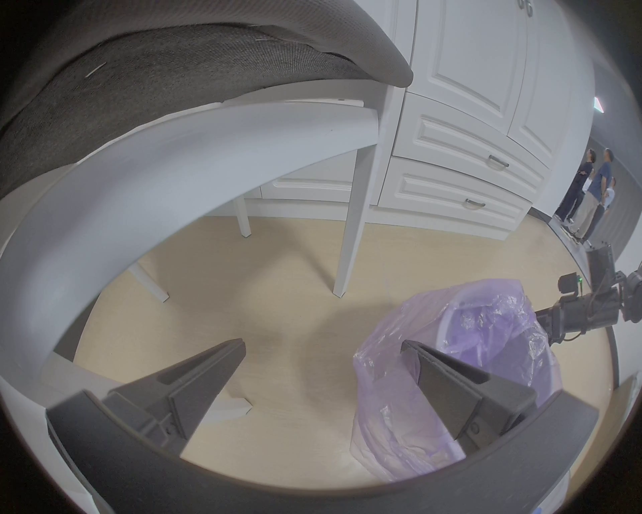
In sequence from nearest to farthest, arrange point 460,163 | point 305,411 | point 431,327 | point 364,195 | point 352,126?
1. point 352,126
2. point 431,327
3. point 364,195
4. point 305,411
5. point 460,163

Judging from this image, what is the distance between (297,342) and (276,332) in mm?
54

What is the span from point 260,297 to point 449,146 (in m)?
0.692

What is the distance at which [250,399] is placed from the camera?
10.44 inches

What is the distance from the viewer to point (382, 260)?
1.716ft

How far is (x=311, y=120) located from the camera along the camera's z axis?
0.086 metres

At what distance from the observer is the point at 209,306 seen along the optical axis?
0.391 metres

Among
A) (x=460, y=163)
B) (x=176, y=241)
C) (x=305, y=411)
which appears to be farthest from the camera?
(x=176, y=241)

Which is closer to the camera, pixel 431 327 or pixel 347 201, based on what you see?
pixel 431 327

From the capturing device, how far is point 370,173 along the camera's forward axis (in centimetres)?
20.3

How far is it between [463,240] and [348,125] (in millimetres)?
785

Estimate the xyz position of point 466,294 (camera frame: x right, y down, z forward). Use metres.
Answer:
(0.175, 0.044, 0.167)

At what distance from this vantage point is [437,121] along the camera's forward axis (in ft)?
1.122

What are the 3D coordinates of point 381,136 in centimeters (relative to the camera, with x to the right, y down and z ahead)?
(7.2, -14.4, 17.4)

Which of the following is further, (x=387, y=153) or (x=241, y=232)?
(x=241, y=232)

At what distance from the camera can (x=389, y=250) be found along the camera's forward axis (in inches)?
21.81

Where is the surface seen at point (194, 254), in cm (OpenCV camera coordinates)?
(-42.5, -1.1, 50.3)

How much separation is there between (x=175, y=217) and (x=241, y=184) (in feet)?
0.104

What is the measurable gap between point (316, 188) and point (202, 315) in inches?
19.36

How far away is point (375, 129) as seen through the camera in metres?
0.156

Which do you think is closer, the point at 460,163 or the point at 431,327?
the point at 431,327

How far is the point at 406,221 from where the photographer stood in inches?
24.72

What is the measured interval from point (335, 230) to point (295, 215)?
162 millimetres
